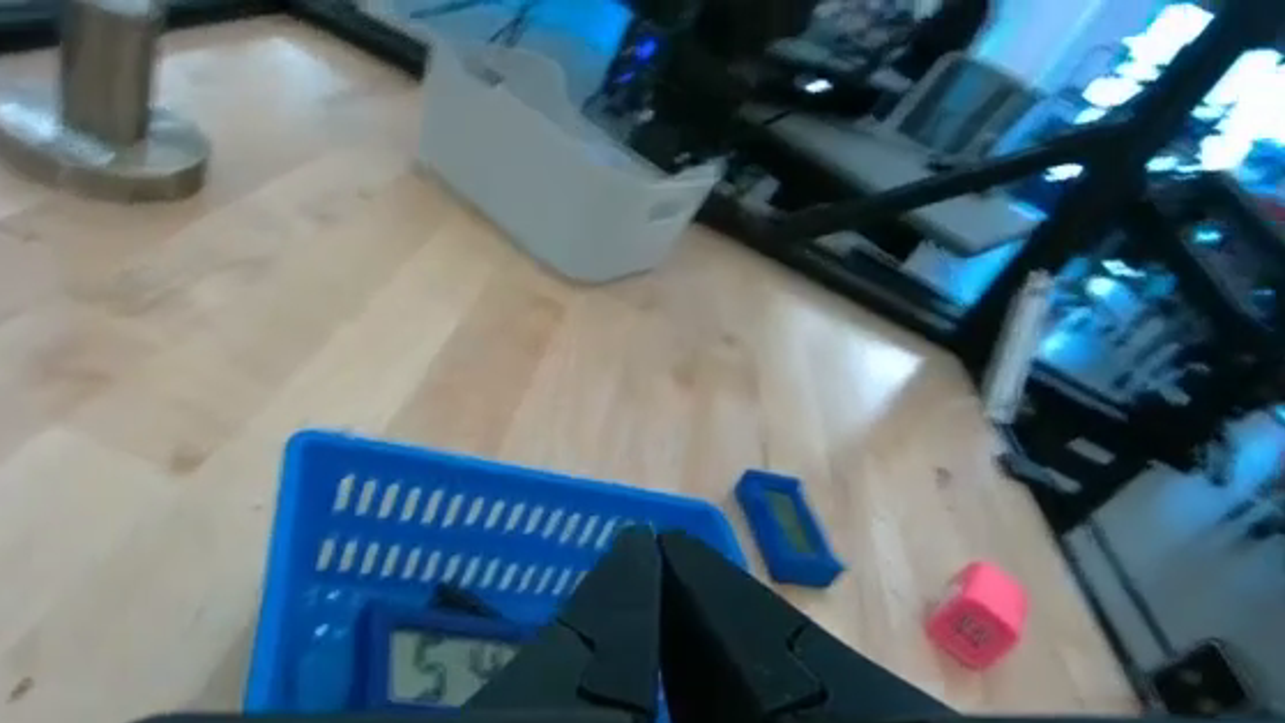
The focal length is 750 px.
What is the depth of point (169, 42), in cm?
52.8
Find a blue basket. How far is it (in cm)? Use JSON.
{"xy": [404, 519], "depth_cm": 24.2}
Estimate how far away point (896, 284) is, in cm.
81.1
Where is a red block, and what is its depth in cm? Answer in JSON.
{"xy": [977, 620], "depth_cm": 35.5}
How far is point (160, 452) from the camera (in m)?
0.26
